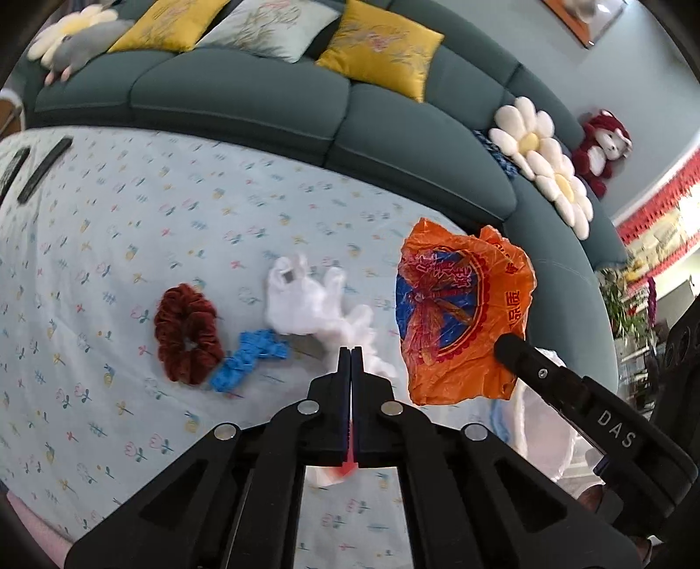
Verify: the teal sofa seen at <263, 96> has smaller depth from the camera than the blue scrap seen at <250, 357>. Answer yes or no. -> no
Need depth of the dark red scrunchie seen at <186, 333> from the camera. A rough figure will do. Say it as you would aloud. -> eight inches
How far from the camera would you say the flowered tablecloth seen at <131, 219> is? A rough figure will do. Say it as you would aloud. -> nine inches
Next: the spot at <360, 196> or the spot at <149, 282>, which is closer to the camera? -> the spot at <149, 282>
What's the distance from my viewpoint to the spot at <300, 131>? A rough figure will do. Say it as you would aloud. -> twenty-five inches
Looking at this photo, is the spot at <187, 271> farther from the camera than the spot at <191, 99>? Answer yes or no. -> no
